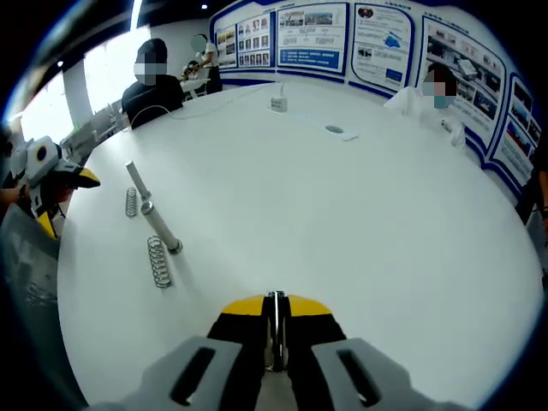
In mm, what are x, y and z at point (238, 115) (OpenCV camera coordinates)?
(-97, -247, 406)

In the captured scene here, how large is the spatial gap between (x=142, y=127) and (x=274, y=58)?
270.4 centimetres

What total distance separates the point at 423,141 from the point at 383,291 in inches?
20.81

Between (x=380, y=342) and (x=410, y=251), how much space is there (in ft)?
0.334

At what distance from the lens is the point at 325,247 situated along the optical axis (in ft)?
0.517

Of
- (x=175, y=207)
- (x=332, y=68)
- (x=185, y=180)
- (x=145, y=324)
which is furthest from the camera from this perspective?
(x=332, y=68)

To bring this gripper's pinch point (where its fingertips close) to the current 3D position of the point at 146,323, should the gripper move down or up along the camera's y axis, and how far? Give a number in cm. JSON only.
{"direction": "down", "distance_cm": 3.2}

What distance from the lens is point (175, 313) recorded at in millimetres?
112

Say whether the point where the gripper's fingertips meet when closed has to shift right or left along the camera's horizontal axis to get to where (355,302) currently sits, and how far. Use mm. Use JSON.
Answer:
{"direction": "right", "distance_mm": 59}

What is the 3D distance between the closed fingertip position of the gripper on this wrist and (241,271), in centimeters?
3.9

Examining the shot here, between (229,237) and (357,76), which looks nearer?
(229,237)

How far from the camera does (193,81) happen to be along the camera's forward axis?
1.565 m

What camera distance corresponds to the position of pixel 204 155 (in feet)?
0.877

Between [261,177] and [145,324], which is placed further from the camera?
[261,177]

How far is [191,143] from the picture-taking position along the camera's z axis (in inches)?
11.96

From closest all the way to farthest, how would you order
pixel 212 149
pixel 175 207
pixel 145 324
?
pixel 145 324, pixel 175 207, pixel 212 149

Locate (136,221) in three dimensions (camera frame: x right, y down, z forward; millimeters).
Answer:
(-173, 12, 175)

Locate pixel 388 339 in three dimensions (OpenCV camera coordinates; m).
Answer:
(0.089, 0.102, 0.096)

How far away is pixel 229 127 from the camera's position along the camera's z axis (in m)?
0.348

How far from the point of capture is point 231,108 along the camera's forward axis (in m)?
0.459

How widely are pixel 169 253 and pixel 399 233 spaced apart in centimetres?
24.0

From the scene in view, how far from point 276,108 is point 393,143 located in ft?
0.985

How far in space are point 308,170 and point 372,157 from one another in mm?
132

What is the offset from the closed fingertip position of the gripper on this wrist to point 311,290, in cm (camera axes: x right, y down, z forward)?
(2.3, 0.0, 0.5)

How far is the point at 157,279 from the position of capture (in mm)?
130

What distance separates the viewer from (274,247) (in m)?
0.158

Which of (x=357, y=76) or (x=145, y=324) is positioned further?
(x=357, y=76)
